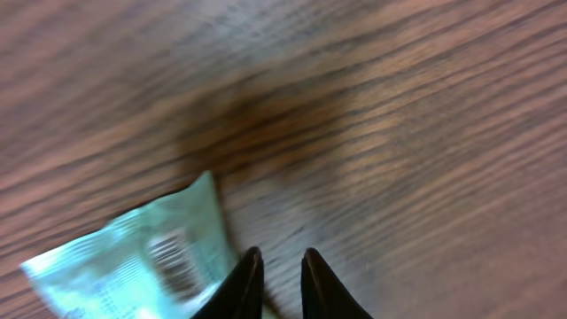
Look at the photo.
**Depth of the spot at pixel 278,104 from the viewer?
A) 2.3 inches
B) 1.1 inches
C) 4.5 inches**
C) 4.5 inches

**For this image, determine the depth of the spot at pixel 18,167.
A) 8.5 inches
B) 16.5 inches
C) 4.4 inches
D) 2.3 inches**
C) 4.4 inches

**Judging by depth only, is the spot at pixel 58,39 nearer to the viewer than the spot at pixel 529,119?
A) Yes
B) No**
A) Yes

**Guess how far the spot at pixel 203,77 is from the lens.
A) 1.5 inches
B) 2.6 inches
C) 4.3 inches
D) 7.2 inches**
C) 4.3 inches

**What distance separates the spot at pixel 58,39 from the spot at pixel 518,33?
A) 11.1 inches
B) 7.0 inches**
B) 7.0 inches

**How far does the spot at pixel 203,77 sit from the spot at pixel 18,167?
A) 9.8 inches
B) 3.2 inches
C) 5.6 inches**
B) 3.2 inches

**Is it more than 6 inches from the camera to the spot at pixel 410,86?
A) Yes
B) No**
B) No

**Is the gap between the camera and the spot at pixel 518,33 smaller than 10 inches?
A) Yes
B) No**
A) Yes

